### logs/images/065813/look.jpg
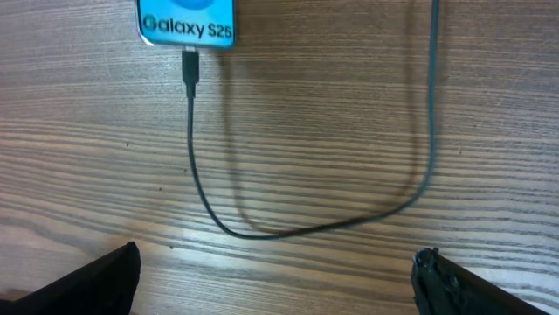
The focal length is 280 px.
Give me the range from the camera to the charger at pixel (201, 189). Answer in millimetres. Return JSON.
{"estimate_mm": 262}

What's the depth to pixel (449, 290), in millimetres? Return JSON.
{"estimate_mm": 75}

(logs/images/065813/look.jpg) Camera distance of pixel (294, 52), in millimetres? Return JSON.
{"estimate_mm": 219}

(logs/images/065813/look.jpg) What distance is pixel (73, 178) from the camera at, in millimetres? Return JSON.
{"estimate_mm": 293}

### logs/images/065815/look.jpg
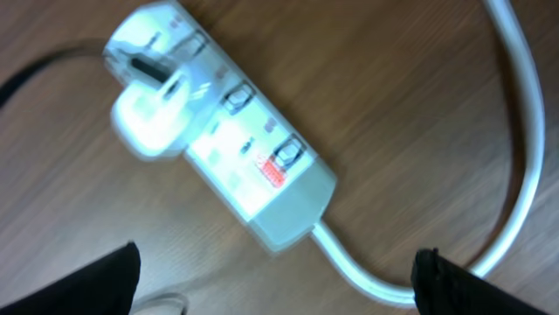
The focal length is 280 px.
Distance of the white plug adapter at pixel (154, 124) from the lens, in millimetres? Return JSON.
{"estimate_mm": 179}

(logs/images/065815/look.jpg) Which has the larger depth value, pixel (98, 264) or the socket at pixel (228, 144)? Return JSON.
{"estimate": "socket at pixel (228, 144)"}

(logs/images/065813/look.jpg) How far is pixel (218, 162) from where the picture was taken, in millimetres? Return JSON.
{"estimate_mm": 252}

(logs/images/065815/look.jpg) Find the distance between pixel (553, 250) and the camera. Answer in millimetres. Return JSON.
{"estimate_mm": 194}

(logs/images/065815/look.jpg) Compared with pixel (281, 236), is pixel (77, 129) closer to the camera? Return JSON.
{"estimate": false}

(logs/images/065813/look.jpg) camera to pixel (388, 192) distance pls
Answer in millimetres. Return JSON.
{"estimate_mm": 226}

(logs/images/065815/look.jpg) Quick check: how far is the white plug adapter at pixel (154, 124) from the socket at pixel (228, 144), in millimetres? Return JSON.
{"estimate_mm": 51}

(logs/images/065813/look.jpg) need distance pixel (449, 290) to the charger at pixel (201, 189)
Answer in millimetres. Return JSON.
{"estimate_mm": 220}

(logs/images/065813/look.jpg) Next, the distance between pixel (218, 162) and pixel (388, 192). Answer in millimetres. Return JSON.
{"estimate_mm": 145}

